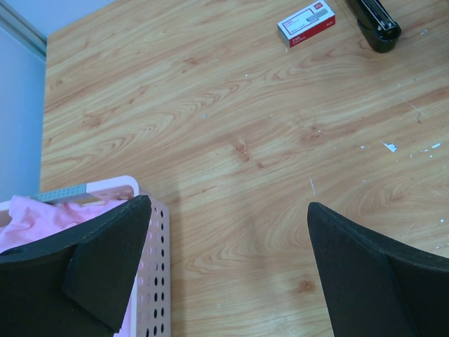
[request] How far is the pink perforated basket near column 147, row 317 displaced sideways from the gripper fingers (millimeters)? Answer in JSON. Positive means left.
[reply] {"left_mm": 74}
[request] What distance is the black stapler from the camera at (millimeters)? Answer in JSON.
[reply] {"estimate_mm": 318}
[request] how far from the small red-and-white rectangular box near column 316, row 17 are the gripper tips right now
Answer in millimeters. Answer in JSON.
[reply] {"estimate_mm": 335}
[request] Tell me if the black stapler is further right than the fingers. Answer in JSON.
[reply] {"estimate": true}
